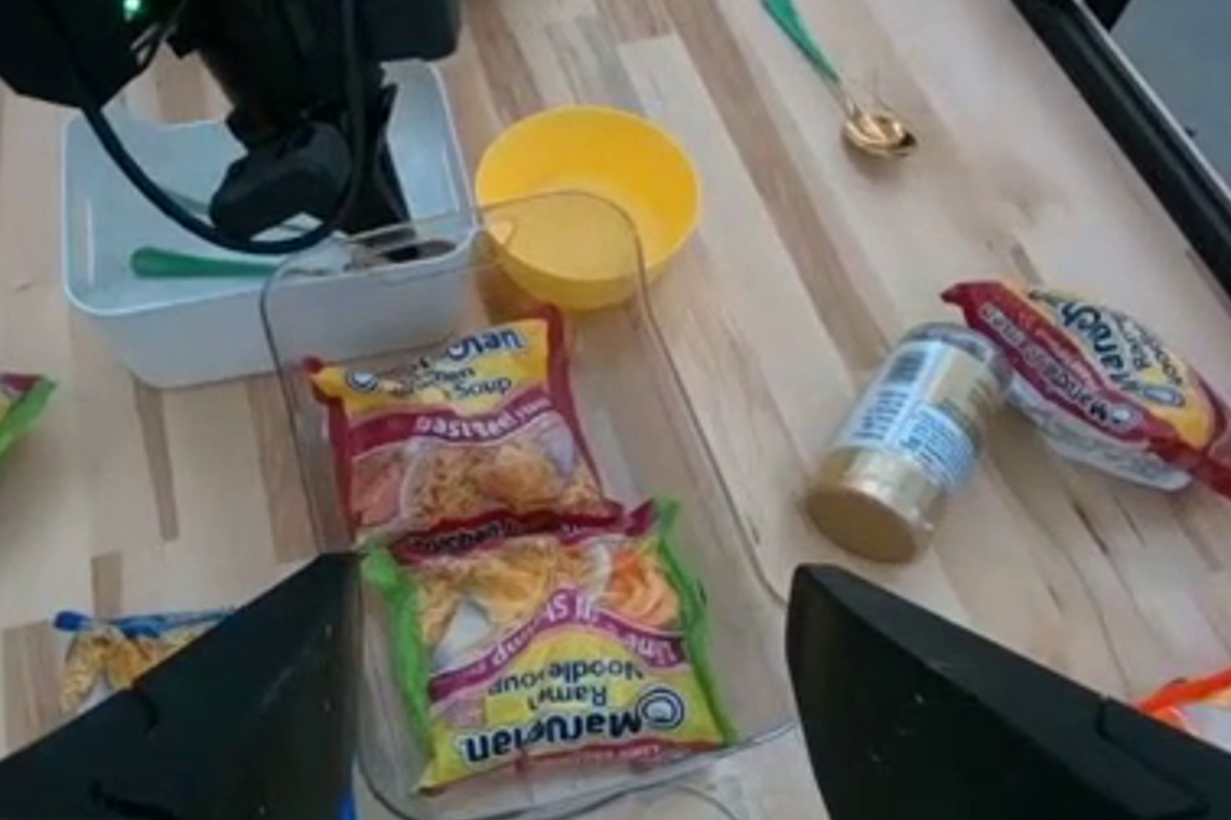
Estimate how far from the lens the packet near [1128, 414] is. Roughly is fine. 46 cm
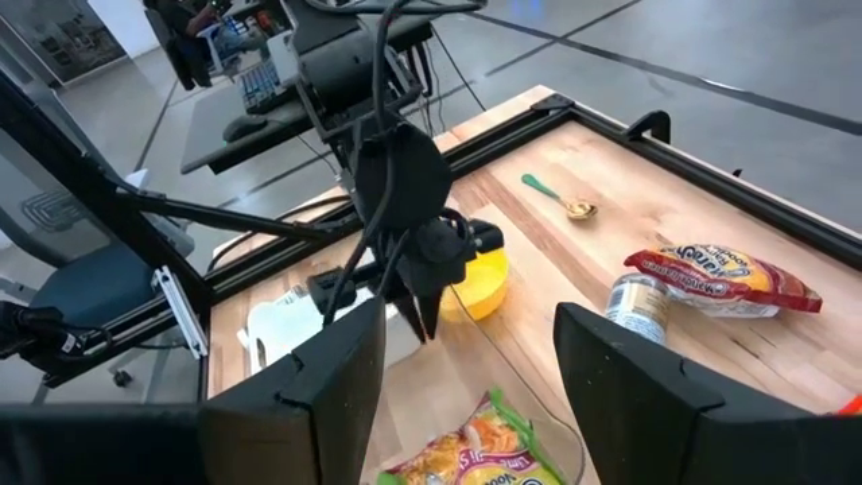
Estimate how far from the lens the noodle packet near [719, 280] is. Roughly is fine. 40 cm
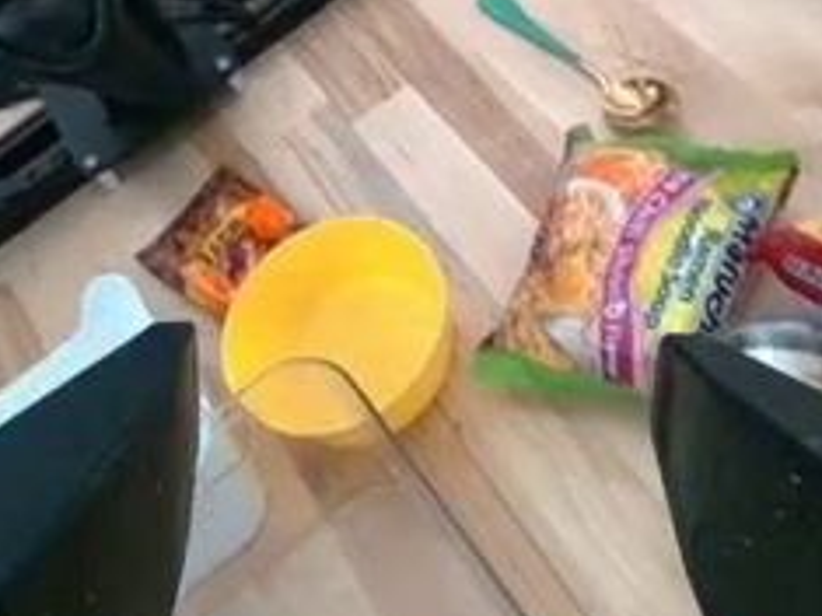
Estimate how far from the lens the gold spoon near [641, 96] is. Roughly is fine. 60 cm
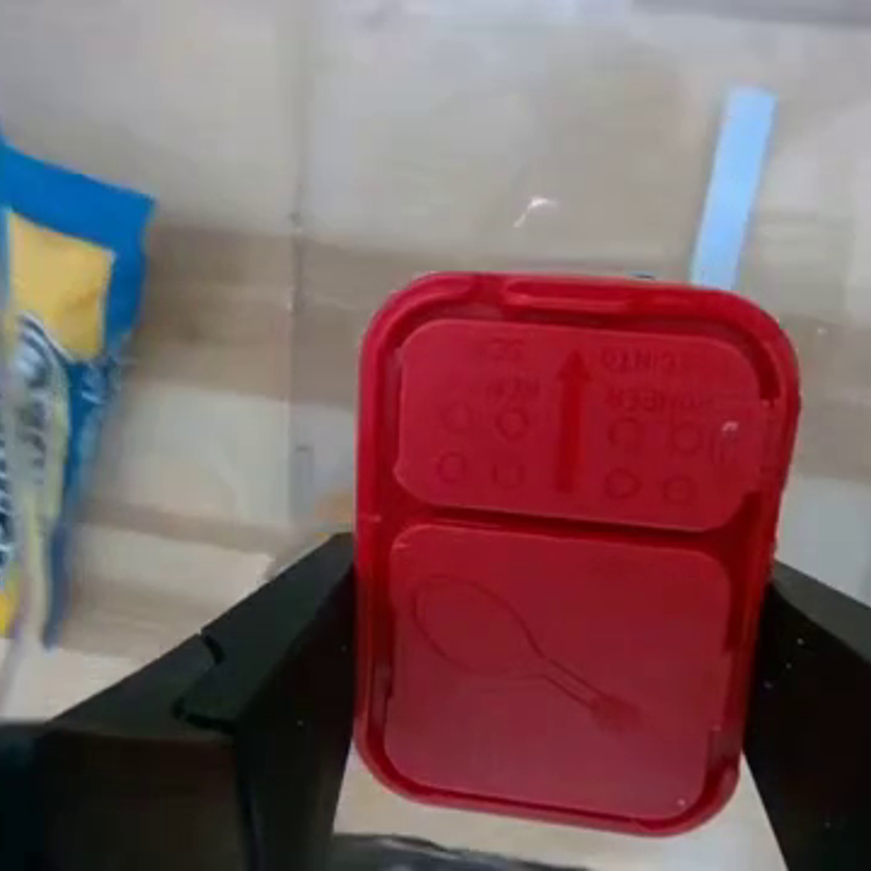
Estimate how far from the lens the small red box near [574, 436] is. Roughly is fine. 8 cm
